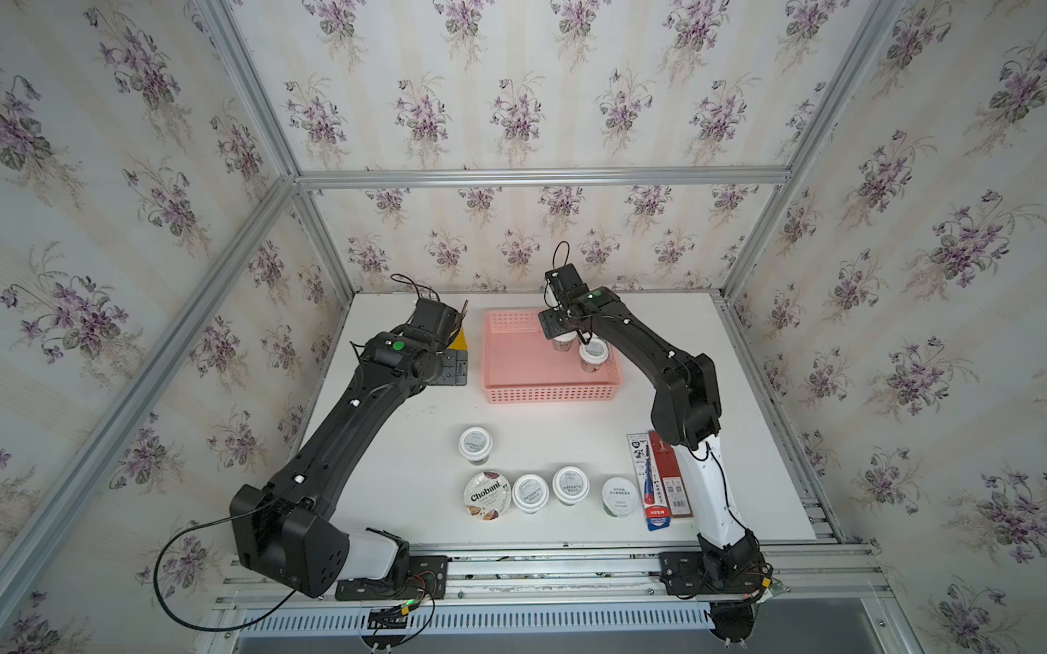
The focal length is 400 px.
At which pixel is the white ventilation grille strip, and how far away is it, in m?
(618, 621), 0.709 m
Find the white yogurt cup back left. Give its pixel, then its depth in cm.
(475, 444), 84.8 cm
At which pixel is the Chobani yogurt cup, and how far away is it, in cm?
(487, 495), 79.9 cm
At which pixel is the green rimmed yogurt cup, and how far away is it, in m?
(620, 496), 0.788 m
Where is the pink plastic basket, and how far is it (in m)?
(517, 369), 1.046 m
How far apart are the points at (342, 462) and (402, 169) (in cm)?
75.3
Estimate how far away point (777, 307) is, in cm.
106.5
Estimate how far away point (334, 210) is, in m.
1.042
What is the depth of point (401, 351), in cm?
52.8
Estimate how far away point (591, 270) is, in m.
1.224
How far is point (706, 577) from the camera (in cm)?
72.6
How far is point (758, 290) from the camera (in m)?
1.140
